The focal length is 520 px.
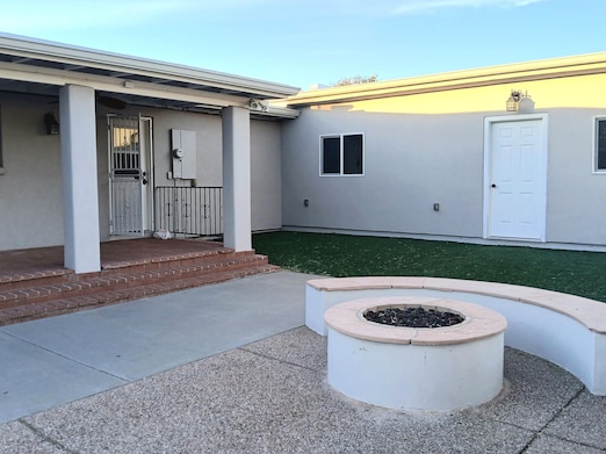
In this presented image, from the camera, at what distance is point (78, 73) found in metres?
6.00

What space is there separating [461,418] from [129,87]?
18.1 feet

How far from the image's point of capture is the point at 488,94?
977 cm

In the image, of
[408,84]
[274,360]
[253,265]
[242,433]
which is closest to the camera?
[242,433]

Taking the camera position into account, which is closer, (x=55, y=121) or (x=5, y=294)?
(x=5, y=294)

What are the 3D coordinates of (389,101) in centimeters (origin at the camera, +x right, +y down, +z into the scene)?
(187, -271, 1115)

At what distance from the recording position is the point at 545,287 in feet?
20.2

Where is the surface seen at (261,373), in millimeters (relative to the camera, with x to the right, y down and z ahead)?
(-297, 1059, 3825)

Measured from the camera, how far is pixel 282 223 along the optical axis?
524 inches

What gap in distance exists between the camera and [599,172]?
860 centimetres

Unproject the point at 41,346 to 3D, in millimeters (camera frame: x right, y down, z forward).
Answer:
(-2172, 991, 4434)

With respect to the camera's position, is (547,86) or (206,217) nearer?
(547,86)

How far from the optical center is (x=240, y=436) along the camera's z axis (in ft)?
9.42

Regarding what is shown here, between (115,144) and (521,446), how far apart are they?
7996mm

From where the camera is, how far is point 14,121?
7637 mm

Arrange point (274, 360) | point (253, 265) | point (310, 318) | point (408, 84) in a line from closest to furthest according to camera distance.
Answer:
point (274, 360)
point (310, 318)
point (253, 265)
point (408, 84)

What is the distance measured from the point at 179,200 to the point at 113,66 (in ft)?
15.3

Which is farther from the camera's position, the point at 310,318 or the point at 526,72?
the point at 526,72

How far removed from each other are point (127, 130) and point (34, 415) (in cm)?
674

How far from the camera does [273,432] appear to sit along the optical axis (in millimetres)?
2906

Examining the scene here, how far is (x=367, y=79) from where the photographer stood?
119 feet

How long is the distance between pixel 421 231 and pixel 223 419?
846 centimetres

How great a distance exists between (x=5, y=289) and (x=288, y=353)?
10.5 feet
